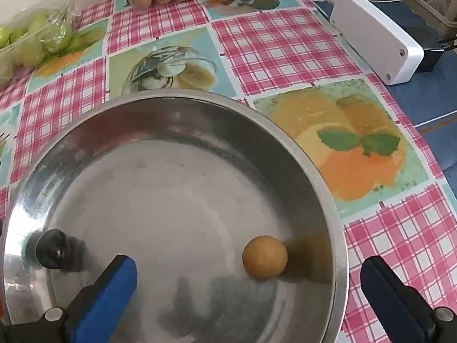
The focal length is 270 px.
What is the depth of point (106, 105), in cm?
17.2
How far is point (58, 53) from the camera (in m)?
0.26
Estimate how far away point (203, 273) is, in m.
0.16
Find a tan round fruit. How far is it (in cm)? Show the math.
Position in the image: (265, 258)
Endpoints: (243, 263), (286, 250)
Size in the image = sqrt((286 - 243)^2 + (263 - 250)^2) = 45 px
True size ≈ 2.5 cm
Depth = focal length * true size / size in the image = 270 * 2.5 / 45 = 15.0 cm
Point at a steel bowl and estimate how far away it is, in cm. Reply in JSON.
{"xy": [169, 179], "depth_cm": 18.2}
